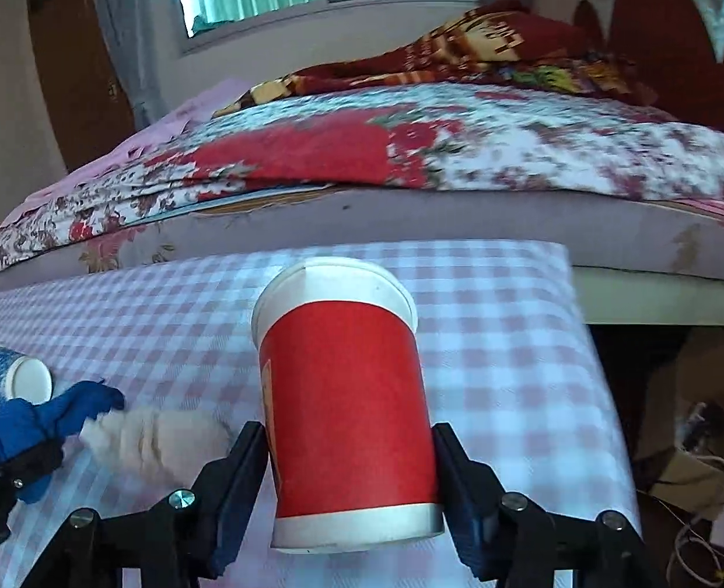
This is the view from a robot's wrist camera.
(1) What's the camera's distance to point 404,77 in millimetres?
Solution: Its depth is about 987 millimetres.
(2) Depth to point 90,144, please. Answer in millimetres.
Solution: Roughly 1725 millimetres from the viewpoint.
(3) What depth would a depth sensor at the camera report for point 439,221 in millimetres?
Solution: Its depth is about 366 millimetres.
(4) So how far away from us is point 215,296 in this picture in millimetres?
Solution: About 294 millimetres from the camera.
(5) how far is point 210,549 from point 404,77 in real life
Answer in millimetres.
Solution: ~1203 millimetres
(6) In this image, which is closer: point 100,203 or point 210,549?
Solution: Point 210,549.
